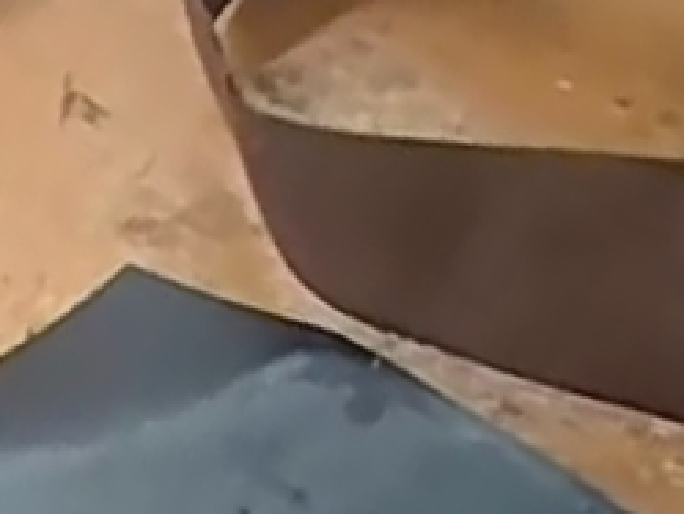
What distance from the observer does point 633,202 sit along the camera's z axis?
0.420 m

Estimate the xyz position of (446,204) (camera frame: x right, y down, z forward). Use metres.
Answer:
(0.024, -0.012, 0.430)

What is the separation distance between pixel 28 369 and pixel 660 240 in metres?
0.153

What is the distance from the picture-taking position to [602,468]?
1.405 feet

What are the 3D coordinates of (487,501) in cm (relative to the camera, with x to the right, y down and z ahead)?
(3.0, 5.2, 39.5)

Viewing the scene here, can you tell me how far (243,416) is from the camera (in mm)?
414

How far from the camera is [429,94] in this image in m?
0.533

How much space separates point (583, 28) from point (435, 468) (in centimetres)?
18.5

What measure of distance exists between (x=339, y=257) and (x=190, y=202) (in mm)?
69

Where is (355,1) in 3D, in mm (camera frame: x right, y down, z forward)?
(4, -77, 552)

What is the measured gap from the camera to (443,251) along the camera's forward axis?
1.422 ft

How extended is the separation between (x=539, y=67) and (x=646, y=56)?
0.030 metres

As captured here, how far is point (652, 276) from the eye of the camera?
424 mm

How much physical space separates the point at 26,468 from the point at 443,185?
0.116 m

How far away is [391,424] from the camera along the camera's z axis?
16.28 inches

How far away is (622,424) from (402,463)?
59 mm

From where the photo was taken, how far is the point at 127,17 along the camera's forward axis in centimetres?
54.7

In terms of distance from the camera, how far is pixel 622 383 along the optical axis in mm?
433
